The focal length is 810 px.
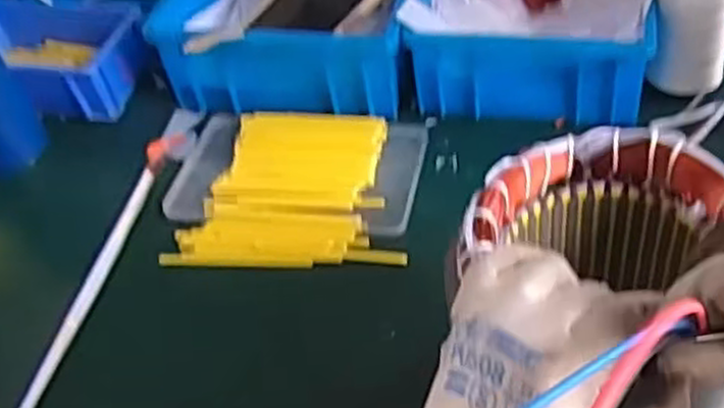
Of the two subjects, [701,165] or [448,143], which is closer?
[701,165]

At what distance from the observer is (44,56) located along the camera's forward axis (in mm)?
810

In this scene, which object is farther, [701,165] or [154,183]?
[154,183]

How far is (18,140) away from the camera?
0.71 metres

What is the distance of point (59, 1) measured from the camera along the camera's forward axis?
79.8cm

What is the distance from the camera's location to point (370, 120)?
2.298ft

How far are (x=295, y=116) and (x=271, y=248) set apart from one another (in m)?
0.14

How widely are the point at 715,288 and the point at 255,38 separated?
488 millimetres

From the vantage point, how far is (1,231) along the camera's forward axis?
0.68 meters

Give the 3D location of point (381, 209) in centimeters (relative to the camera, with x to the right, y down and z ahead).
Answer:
(1.9, 0.5, 63.0)

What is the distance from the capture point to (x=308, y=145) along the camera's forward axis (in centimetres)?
68.4

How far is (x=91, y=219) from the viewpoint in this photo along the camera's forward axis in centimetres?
67.2

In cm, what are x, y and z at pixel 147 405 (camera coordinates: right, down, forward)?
(-15.6, 15.4, 65.2)

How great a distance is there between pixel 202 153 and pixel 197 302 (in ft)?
0.40

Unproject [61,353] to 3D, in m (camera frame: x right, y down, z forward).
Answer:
(-0.188, 0.099, 0.576)

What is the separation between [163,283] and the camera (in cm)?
66.8

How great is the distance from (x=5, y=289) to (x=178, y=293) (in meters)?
0.12

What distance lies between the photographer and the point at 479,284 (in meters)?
0.33

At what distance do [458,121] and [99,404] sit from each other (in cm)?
34.6

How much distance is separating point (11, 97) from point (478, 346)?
1.699 ft
